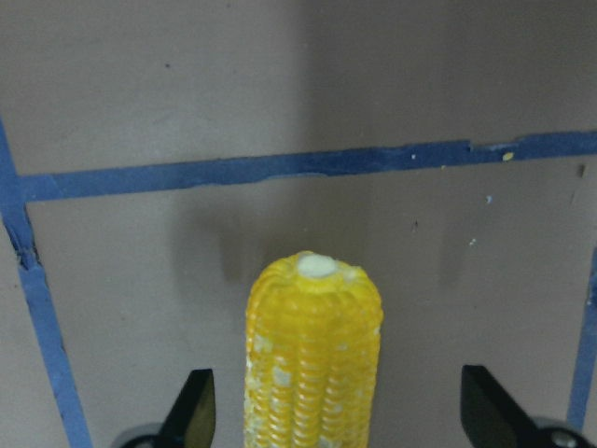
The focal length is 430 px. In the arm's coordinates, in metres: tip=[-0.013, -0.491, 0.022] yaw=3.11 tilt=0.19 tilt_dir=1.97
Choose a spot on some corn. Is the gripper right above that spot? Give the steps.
Corn: at (313, 310)
Where the gripper would land: (334, 380)
Gap right in the picture ≈ -0.009 m
Gap up in the picture ≈ 0.036 m
Picture right, in the arm's axes = (cos(yaw), sin(yaw)) = (cos(3.11), sin(3.11)) = (-1.000, 0.032)
Picture up, in the arm's axes = (-sin(yaw), cos(yaw)) = (-0.032, -1.000)
Move = gap right · picture right + gap up · picture up = -0.009 · (-1.000, 0.032) + 0.036 · (-0.032, -1.000) = (0.008, -0.036) m
Goal = tip + move = (-0.013, -0.491) + (0.008, -0.036) = (-0.005, -0.527) m
Distance to move = √(0.008² + (-0.036)²) = 0.037 m
Lined up (within 0.02 m)? 0.037 ≥ 0.02, so no
